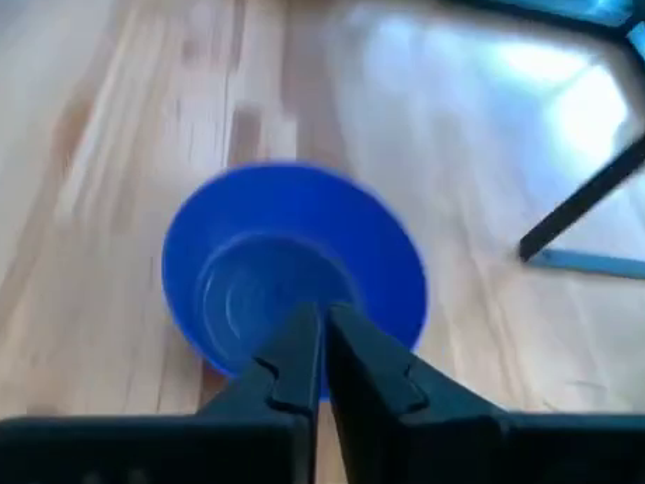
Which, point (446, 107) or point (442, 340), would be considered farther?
point (446, 107)

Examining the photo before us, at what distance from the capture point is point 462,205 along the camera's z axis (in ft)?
1.053

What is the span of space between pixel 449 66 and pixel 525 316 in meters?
0.246

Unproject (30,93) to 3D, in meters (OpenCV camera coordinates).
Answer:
(-0.188, -0.096, 0.274)

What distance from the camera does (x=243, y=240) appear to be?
9.49 inches

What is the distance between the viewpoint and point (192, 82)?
1.052 feet

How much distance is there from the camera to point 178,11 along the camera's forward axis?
363 millimetres

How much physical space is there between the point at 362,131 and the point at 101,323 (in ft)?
0.729

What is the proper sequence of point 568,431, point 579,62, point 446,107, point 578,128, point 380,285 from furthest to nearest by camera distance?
point 579,62 → point 578,128 → point 446,107 → point 380,285 → point 568,431

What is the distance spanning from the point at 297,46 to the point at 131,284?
251 mm

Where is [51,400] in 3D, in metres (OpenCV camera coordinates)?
(-0.117, 0.068, 0.184)

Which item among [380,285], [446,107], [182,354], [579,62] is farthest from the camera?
[579,62]

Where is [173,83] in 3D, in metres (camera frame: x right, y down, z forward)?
(-0.107, -0.113, 0.314)

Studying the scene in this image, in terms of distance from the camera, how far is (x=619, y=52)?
0.526 meters

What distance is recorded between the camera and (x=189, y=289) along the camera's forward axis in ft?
0.707

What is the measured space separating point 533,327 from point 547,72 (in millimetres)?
299

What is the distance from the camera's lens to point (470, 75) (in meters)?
0.420

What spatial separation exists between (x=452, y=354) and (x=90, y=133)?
250 millimetres

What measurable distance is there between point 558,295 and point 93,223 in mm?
282

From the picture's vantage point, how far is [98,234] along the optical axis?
0.766 ft

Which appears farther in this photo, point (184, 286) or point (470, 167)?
point (470, 167)

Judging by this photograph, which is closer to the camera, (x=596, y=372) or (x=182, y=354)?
(x=182, y=354)

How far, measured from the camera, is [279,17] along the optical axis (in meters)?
0.396
